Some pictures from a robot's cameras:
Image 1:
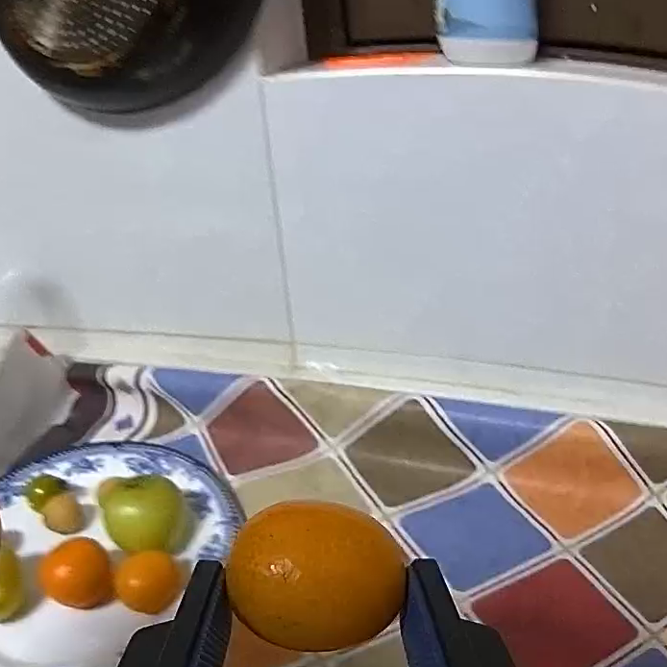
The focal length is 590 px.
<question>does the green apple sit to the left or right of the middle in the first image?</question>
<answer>Left.</answer>
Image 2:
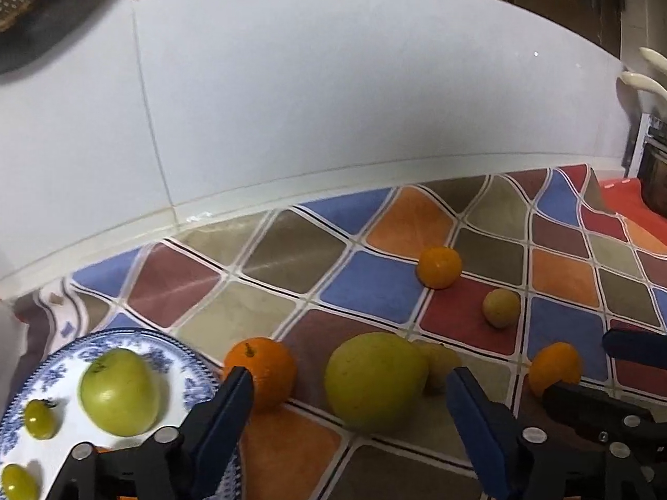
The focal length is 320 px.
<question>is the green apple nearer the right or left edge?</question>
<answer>Left.</answer>
